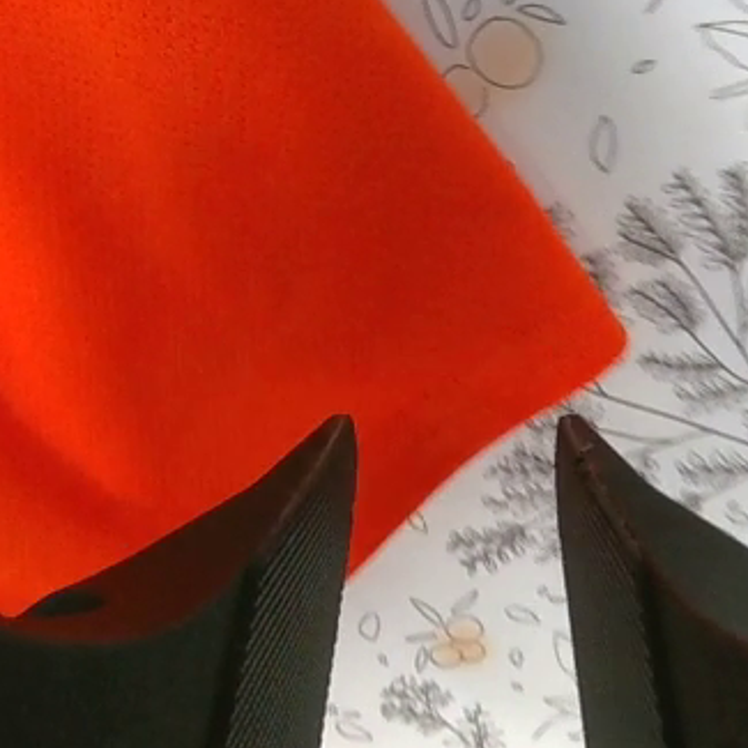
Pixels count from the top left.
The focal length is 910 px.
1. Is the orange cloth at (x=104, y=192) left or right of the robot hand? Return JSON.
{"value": "left"}
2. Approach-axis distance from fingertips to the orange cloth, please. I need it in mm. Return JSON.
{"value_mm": 32}
